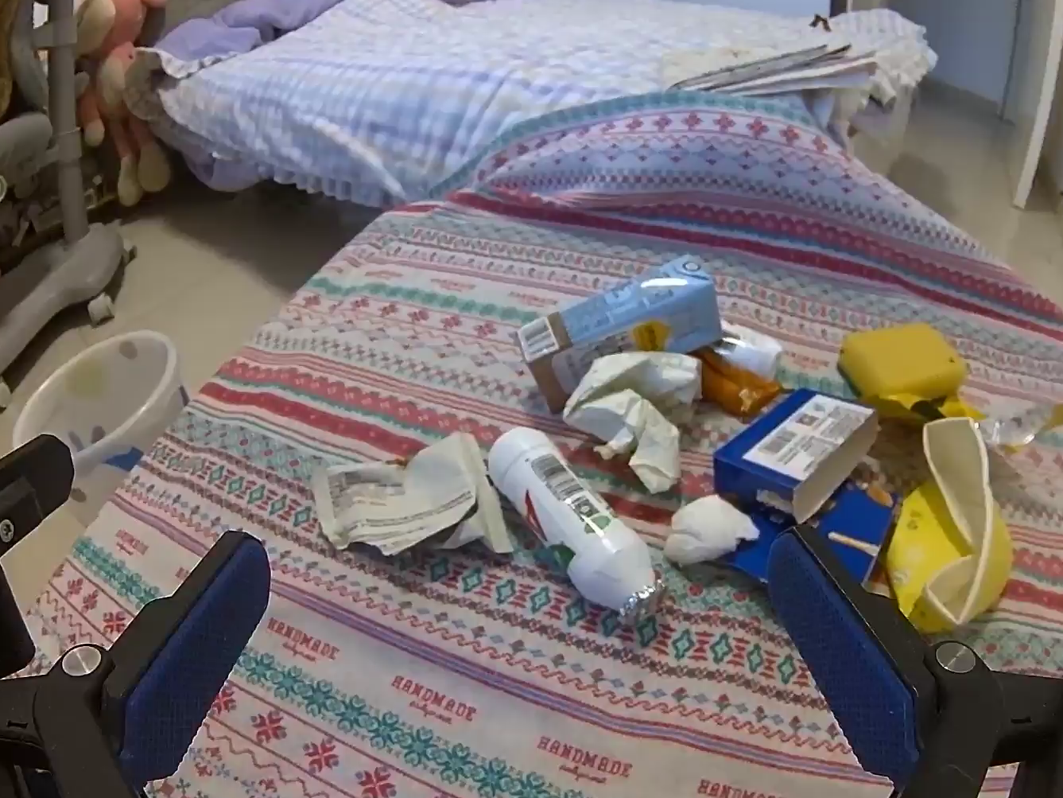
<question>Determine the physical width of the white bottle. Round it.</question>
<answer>approx. 3 cm</answer>
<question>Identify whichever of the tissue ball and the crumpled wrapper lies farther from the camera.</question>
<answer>the crumpled wrapper</answer>
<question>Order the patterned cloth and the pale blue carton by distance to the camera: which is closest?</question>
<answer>the patterned cloth</answer>
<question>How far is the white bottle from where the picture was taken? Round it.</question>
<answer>approx. 24 cm</answer>
